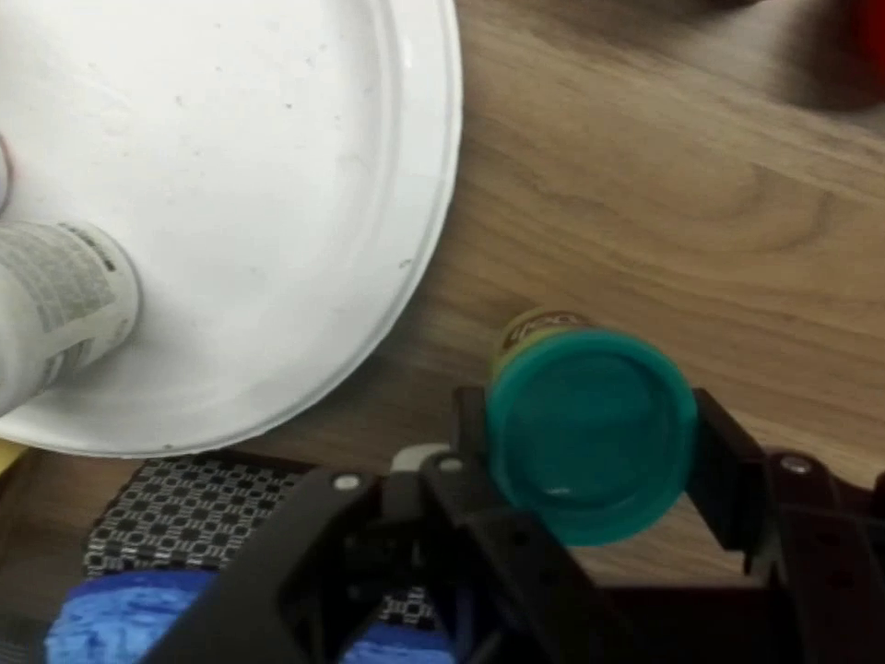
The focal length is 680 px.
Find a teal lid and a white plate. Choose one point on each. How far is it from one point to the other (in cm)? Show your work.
Teal lid: at (589, 409), depth ≈ 15.6 cm
White plate: at (232, 127), depth ≈ 20.1 cm
Difference across the image ≈ 12.5 cm
Depth difference = 20.1 − 15.6 = 4.5 cm
Total distance = √(difference across the image² + depth difference²) = √(12.5² + 4.5²) = 13.3 cm
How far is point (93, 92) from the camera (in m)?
0.197
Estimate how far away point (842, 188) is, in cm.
21.0
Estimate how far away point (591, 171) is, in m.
0.207
